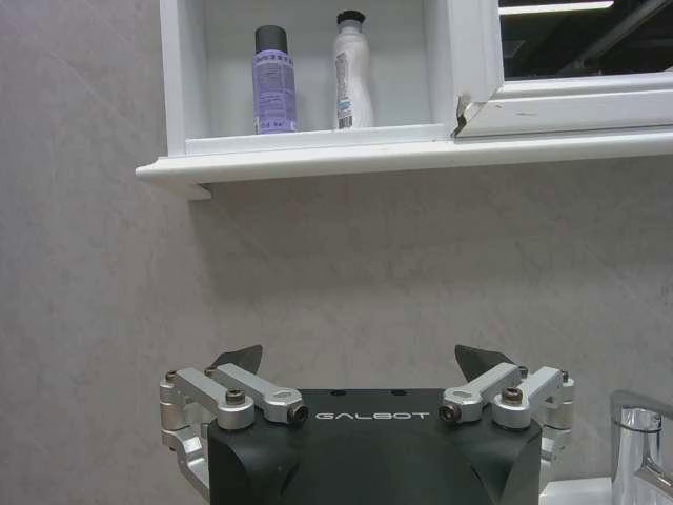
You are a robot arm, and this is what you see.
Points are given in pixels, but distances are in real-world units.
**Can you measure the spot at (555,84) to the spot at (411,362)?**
334 mm.

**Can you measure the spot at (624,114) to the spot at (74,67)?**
619 mm.

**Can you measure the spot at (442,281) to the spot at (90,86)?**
495 mm.

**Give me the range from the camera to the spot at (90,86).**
508 mm.

